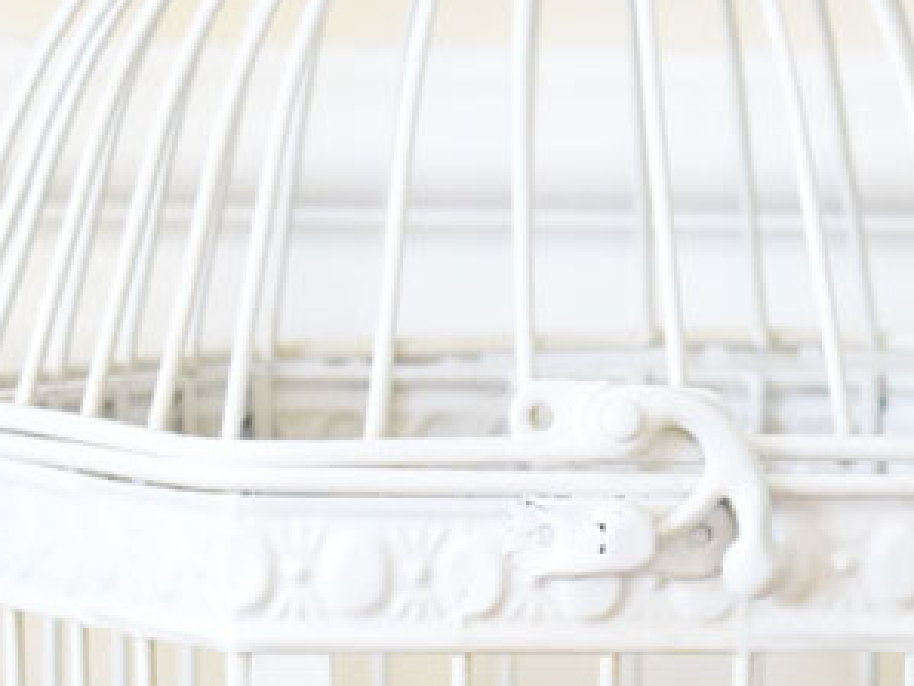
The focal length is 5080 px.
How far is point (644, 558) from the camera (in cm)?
71.5
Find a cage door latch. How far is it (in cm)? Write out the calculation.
Location: (626, 518)
Endpoints: (509, 422), (777, 555)
Span in the image = √((777 - 509)² + (555 - 422)²) = 299 px
True span ≈ 4.2 cm
Depth = focal length × true span / span in the image = 5080 × 4.2 / 299 = 71.4 cm
